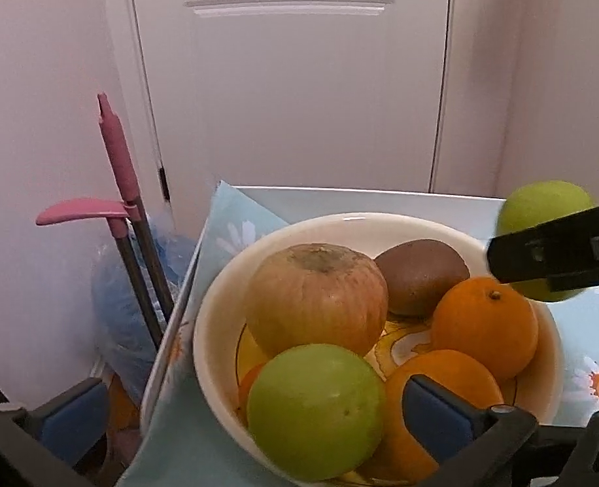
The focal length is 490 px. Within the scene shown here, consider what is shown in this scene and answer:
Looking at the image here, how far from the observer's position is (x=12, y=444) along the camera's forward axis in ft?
0.239

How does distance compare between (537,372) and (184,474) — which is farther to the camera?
(537,372)

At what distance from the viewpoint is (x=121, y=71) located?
1.173m

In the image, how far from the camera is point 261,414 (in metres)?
0.172

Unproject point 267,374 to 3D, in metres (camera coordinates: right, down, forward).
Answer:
(-0.012, 0.049, 0.179)

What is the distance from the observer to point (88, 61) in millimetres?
1004

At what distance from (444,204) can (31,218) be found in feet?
2.569

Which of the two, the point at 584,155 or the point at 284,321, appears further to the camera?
the point at 584,155

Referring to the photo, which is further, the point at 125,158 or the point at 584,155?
the point at 584,155

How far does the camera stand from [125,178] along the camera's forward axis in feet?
1.532

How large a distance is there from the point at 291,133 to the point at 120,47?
50.7 cm

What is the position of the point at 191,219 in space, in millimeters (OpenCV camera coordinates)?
(-331, -75, 1484)

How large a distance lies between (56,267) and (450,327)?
90.8 cm

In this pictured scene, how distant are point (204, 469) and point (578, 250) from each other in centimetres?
19.1

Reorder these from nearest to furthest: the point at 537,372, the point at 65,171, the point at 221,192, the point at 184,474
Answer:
the point at 184,474
the point at 537,372
the point at 221,192
the point at 65,171

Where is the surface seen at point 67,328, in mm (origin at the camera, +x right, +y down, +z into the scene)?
(-509, 183, 976)

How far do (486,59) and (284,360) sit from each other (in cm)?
115.5

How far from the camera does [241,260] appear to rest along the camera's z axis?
0.299m

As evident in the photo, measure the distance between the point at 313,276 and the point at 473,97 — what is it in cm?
111.3

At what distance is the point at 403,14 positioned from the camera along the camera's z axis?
3.467 ft

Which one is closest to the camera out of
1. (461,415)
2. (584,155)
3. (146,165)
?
(461,415)

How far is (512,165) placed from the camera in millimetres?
1192

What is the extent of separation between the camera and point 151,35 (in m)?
1.123
